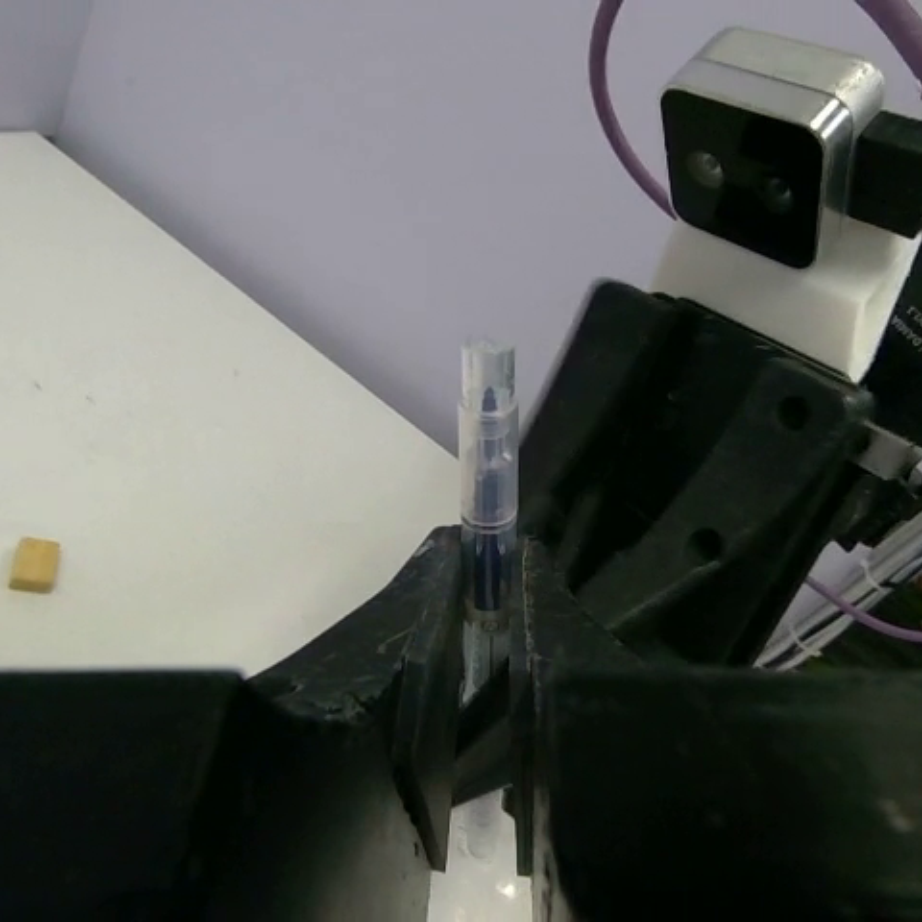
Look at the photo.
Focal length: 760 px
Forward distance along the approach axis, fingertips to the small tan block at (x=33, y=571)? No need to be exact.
16 cm
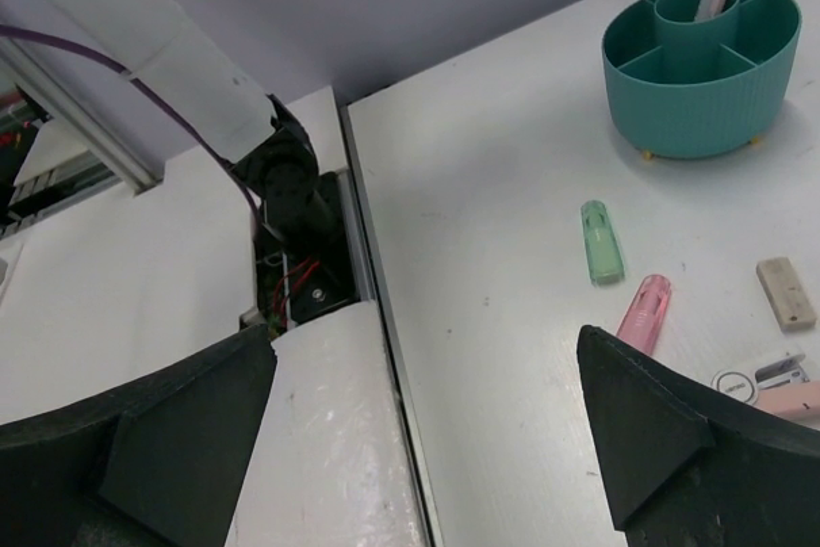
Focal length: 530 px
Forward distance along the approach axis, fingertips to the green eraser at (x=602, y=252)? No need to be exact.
21 cm
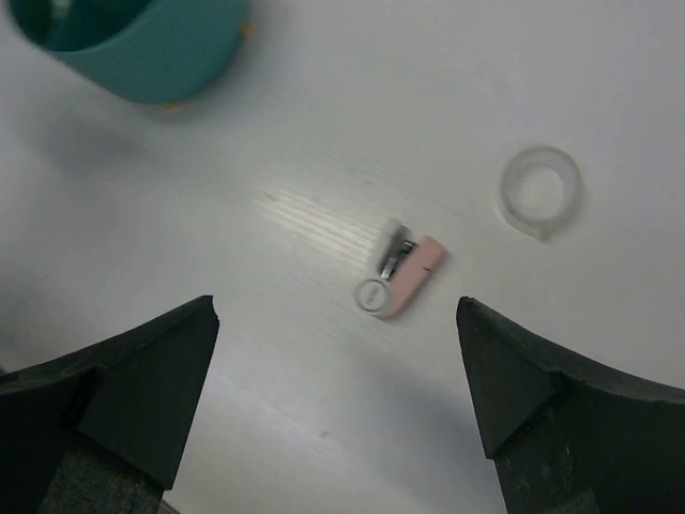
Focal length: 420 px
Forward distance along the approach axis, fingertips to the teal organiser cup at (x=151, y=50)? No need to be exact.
20 cm
